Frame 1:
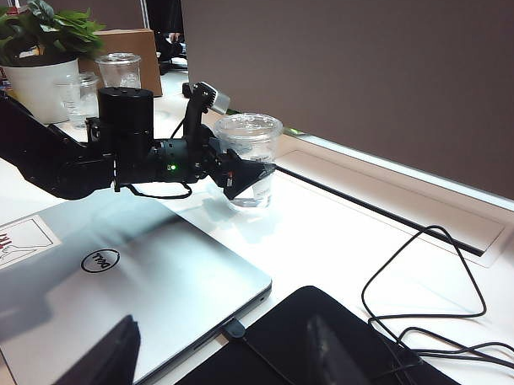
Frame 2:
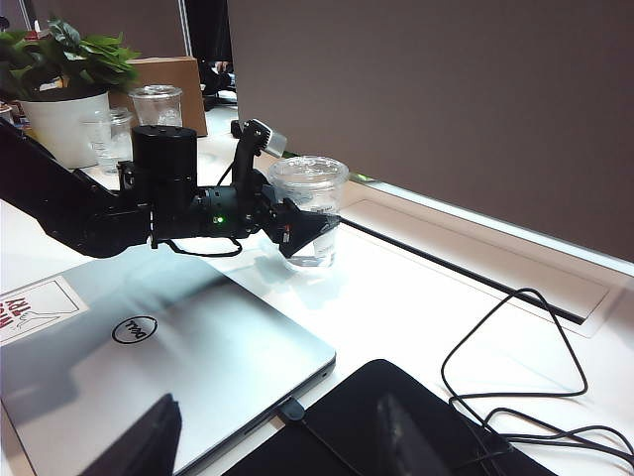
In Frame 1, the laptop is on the left.
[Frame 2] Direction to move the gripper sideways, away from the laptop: right.
